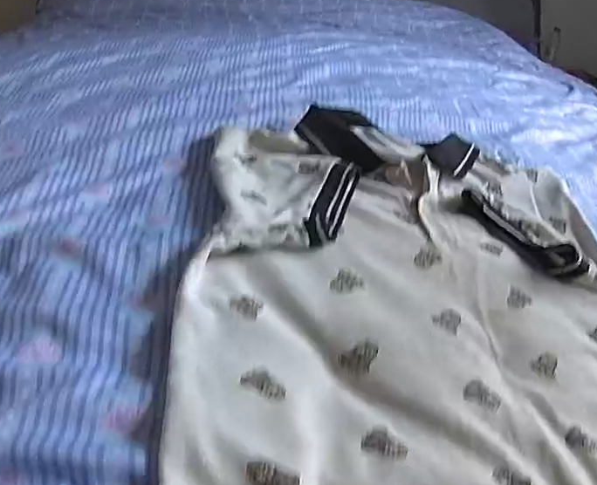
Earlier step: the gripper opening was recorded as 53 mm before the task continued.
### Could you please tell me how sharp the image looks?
Soft and slightly blurry.

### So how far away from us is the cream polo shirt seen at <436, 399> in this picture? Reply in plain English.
The photo places the cream polo shirt seen at <436, 399> at a depth of 25.6 centimeters.

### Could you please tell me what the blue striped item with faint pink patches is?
It is a bed cover or sheet.

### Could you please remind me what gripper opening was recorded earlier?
The recorded gripper opening was 53 mm.

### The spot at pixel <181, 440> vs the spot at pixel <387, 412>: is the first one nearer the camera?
Yes

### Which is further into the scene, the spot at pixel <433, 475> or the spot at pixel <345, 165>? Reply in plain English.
Comparing the spot at pixel <345, 165> and the spot at pixel <433, 475>, the more distant object is the spot at pixel <345, 165>.

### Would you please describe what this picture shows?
A cream short-sleeved polo shirt with a dark collar and small dark printed motifs lies on a bed with a blue striped cover.

